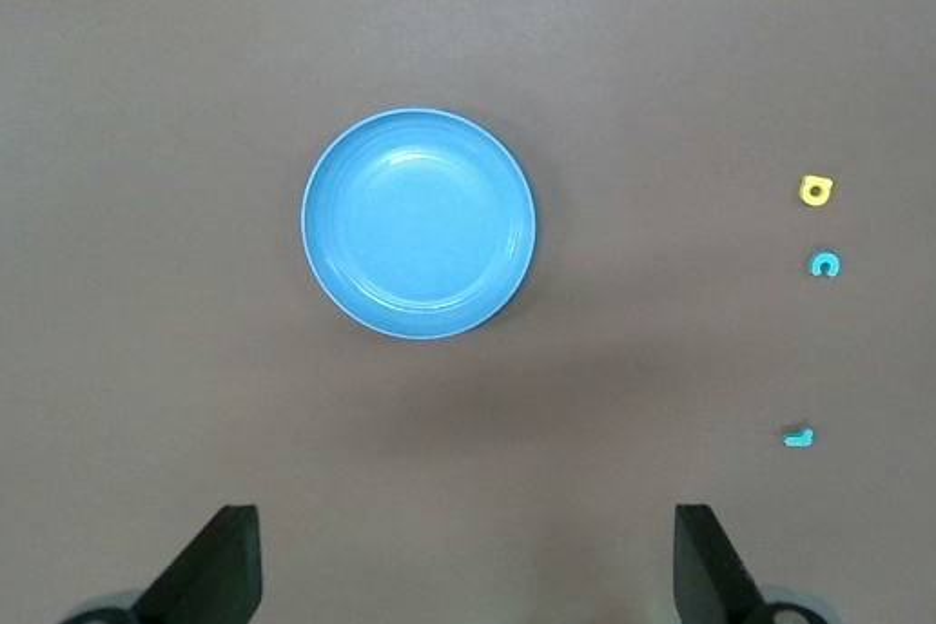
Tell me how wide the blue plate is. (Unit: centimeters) 19.8 cm.
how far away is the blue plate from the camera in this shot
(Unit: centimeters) 61.2 cm.
